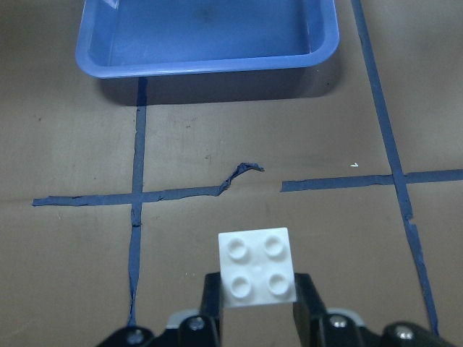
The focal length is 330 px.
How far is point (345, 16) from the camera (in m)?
0.370
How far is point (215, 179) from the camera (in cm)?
31.4
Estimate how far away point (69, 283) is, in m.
0.291
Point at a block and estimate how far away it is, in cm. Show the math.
Location: (256, 263)
Edge pixels: (253, 230), (260, 305)
Size in pixels = √((260 − 253)² + (305 − 230)²) = 75 px
Real size ≈ 3.1 cm
Depth = focal length × real size ÷ size in pixels = 330 × 3.1 ÷ 75 = 13.6 cm
